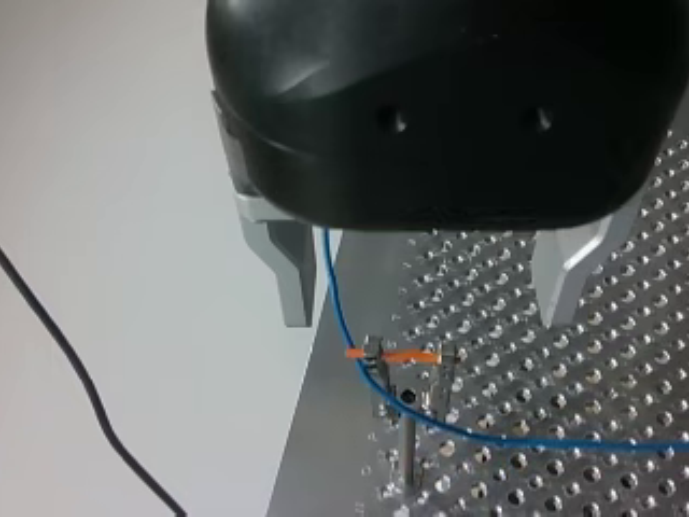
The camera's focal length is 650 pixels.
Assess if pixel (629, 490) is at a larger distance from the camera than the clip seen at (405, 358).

Yes

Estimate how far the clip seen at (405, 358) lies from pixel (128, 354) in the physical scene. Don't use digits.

Ten inches

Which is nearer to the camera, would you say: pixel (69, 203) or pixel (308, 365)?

Pixel (308, 365)

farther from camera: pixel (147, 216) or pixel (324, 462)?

Pixel (147, 216)

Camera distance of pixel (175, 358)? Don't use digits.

Seventeen inches

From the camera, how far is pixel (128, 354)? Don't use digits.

Seventeen inches

